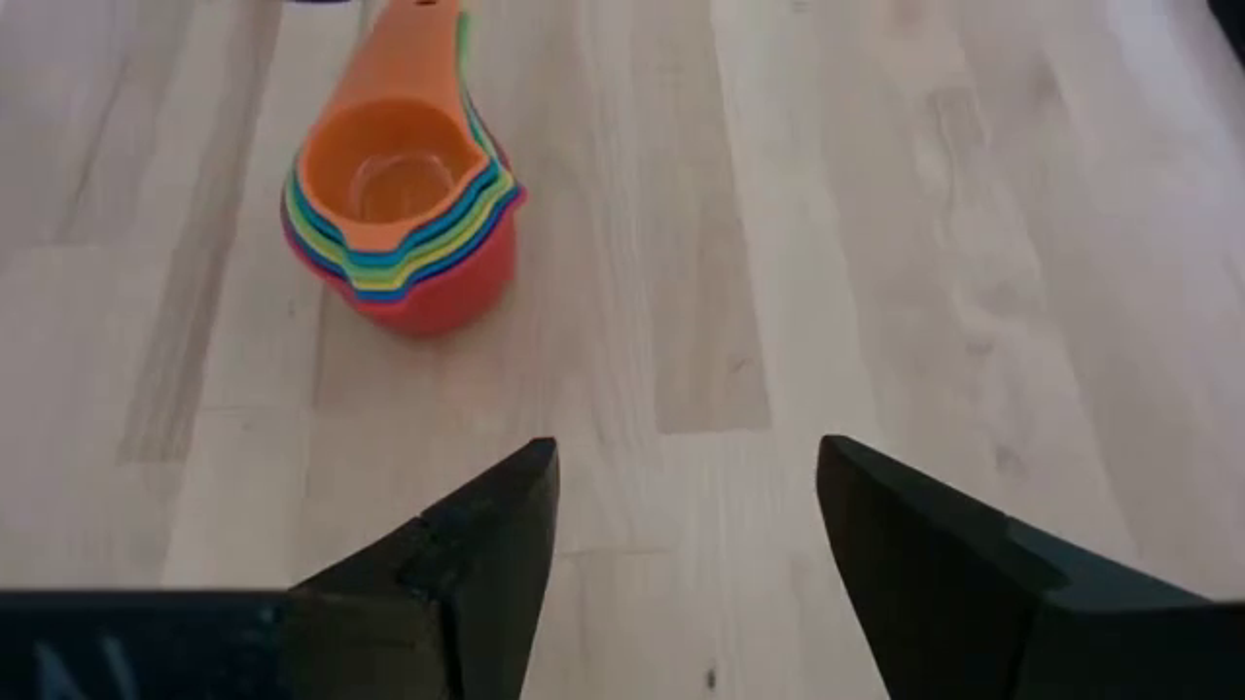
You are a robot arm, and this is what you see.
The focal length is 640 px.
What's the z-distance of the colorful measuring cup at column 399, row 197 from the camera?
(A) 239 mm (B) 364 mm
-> (A)
